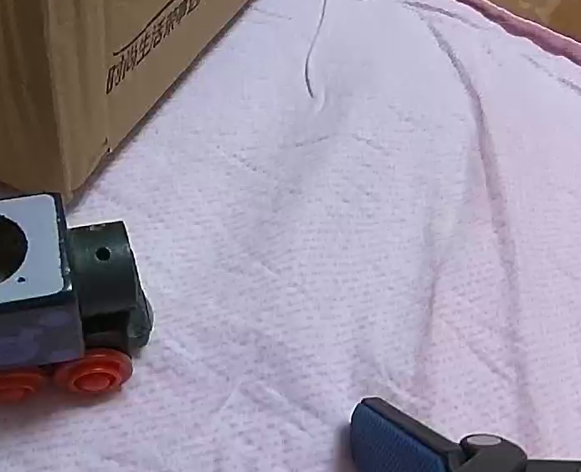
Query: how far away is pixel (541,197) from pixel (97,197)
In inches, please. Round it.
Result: ~6 in
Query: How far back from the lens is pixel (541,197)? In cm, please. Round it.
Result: It's roughly 22 cm from the lens.
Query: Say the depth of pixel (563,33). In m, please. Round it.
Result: Around 0.32 m.
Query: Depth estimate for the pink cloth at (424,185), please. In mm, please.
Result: About 212 mm.
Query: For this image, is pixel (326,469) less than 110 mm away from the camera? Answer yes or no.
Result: no
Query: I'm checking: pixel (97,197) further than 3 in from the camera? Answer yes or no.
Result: yes
